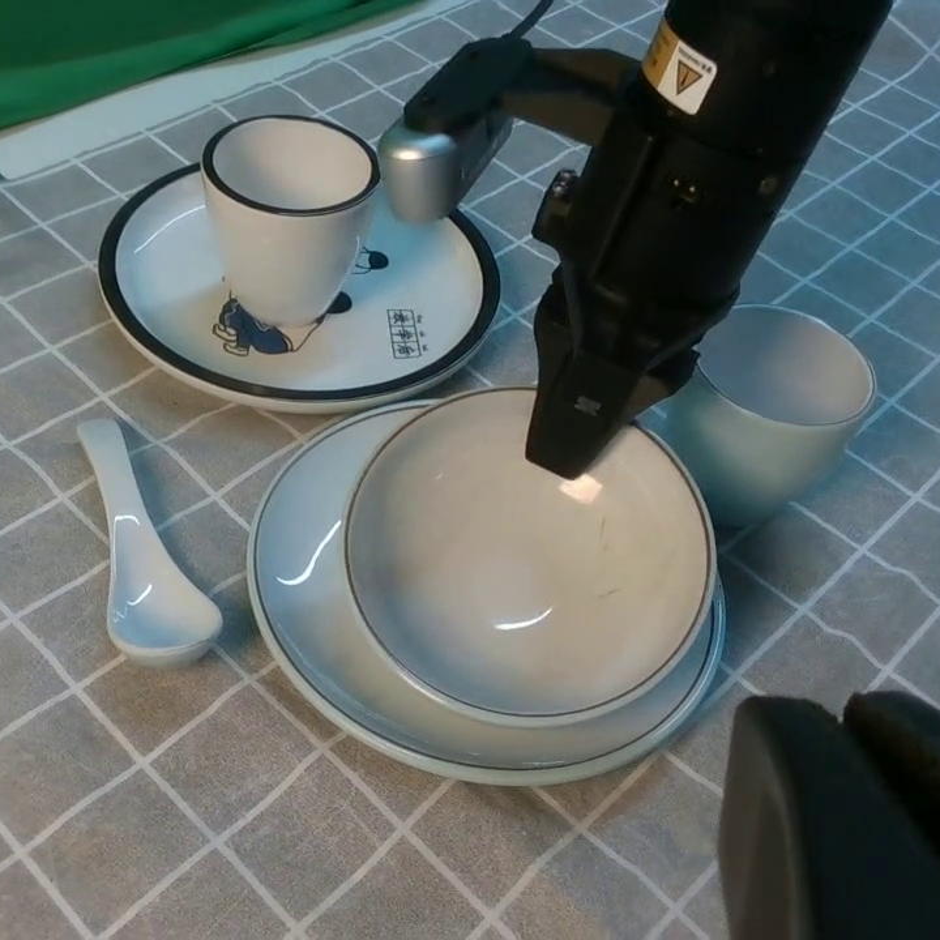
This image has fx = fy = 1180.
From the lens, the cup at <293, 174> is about 527 mm away.
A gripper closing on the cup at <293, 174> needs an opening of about 68 mm.
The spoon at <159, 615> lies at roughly 433 mm from the camera.
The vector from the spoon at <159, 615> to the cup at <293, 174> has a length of 214 mm.
